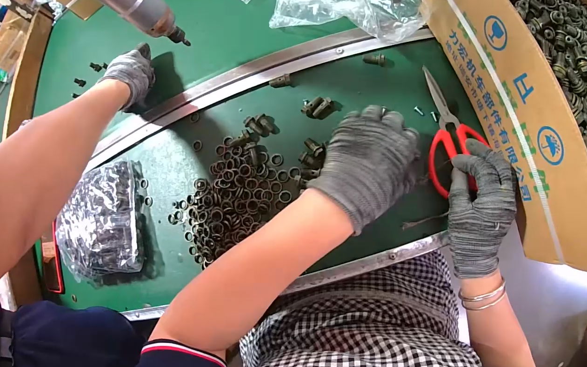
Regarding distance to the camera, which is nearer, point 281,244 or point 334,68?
point 281,244

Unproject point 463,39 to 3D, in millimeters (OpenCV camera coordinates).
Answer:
(186, -167, 253)

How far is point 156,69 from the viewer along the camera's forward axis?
419mm

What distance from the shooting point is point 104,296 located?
15.05 inches

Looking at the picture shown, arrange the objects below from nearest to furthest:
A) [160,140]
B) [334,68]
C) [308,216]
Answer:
[308,216]
[334,68]
[160,140]

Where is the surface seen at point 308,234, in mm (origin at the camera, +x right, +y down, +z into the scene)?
(12, 44, 244)

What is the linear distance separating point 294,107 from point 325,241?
0.615 feet

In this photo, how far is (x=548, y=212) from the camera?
0.196 m

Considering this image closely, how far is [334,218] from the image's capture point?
244mm

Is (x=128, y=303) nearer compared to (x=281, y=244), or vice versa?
(x=281, y=244)

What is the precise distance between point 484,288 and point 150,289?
435 mm

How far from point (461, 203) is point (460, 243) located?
4.2 centimetres

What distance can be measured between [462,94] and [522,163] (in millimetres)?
134

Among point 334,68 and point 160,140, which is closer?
point 334,68

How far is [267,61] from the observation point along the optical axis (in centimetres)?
36.6

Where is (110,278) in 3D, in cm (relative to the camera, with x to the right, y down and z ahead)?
(-30.3, 14.7, 37.8)

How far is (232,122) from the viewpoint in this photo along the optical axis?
37.0 cm

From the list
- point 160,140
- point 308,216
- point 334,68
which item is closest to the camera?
point 308,216

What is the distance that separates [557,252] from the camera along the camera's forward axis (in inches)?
7.50

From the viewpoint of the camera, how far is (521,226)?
258 mm

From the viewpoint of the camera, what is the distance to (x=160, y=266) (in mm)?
365

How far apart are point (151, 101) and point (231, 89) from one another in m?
0.146

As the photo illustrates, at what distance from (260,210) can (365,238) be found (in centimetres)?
13.2
